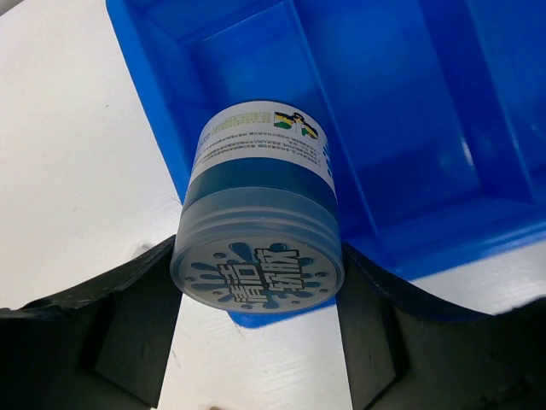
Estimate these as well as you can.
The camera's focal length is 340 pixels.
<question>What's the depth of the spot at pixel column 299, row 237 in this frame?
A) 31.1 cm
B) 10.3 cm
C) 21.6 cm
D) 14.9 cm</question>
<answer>B</answer>
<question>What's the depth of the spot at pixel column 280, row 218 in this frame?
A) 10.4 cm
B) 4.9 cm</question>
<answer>A</answer>
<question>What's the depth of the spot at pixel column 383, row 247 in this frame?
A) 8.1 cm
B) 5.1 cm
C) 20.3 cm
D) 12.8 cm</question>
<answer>C</answer>
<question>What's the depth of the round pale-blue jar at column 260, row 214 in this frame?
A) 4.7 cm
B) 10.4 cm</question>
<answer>B</answer>
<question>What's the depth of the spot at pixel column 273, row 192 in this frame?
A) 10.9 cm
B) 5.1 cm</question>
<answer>A</answer>
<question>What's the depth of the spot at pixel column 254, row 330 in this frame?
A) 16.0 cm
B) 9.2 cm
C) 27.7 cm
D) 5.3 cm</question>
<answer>C</answer>
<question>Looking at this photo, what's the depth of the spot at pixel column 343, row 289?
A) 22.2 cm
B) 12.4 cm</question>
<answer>B</answer>
